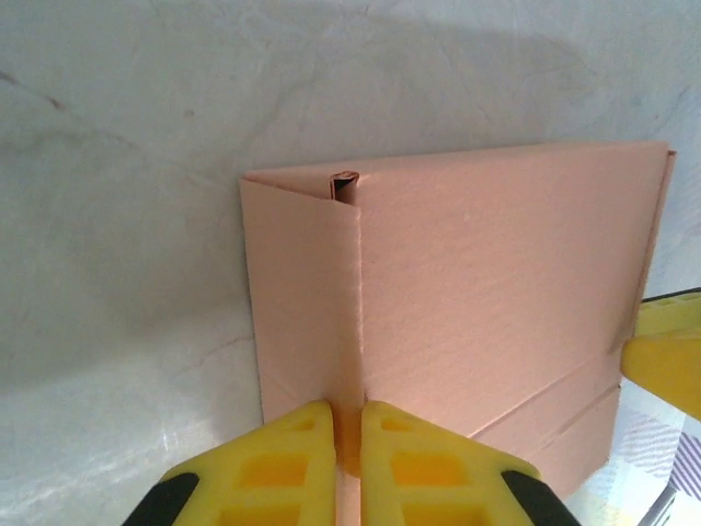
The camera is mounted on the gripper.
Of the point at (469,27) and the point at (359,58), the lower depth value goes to the point at (359,58).
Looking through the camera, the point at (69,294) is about 3.4 inches away.
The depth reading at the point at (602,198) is 5.4 inches.
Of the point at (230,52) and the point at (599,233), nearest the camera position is the point at (230,52).
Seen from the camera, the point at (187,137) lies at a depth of 3.7 inches.
